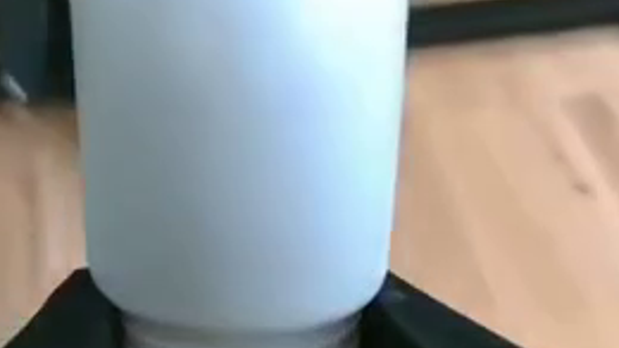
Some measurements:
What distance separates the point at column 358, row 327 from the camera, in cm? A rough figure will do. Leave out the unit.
10
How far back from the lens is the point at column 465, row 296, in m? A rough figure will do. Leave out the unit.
0.40
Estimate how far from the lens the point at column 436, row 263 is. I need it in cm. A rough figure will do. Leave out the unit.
41
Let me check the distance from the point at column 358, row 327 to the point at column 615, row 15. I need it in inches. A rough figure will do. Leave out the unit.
19
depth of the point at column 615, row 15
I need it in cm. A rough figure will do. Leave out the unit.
53
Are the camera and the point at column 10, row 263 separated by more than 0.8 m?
no
